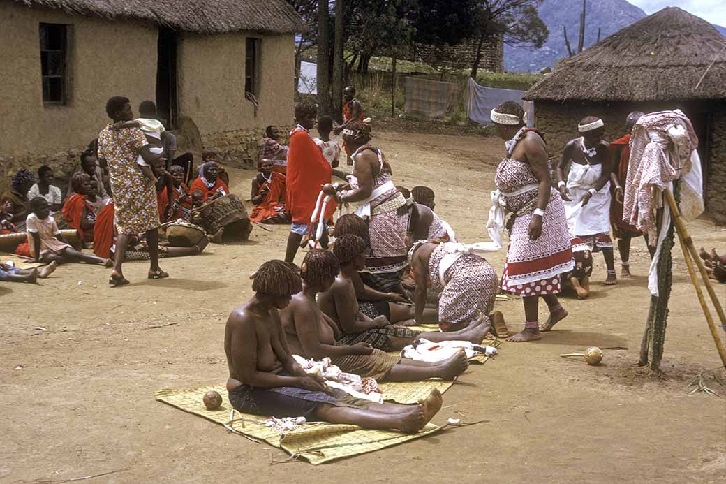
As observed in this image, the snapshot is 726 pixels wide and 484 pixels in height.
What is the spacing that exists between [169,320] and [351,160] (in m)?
2.14

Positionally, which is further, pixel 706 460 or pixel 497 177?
pixel 497 177

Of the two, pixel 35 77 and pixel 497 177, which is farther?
pixel 35 77

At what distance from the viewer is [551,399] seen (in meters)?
5.11

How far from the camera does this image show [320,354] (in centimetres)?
511

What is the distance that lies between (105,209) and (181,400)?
18.0 feet

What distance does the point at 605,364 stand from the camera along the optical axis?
5.88 m

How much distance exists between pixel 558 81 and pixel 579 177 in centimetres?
758

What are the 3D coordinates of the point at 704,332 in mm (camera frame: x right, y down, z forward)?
(2709, 714, 6938)

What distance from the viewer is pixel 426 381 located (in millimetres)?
5469

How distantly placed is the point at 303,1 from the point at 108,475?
24.2 metres

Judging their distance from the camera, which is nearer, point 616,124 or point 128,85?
point 128,85

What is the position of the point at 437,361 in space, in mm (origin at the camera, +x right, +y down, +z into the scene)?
(474, 761, 5582)

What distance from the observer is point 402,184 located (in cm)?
1680

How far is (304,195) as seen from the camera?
8.66m

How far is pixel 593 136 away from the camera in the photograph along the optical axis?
888cm

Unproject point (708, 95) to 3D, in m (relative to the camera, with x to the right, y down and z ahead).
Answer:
(5.77, -2.45, 14.62)

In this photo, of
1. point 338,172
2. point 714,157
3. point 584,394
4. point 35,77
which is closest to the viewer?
point 584,394

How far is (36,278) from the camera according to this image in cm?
866

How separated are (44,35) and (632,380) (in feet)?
32.1

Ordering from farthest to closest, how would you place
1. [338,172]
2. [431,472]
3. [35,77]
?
[35,77]
[338,172]
[431,472]

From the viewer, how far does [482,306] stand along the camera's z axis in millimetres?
6492

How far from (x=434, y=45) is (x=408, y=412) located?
90.9ft
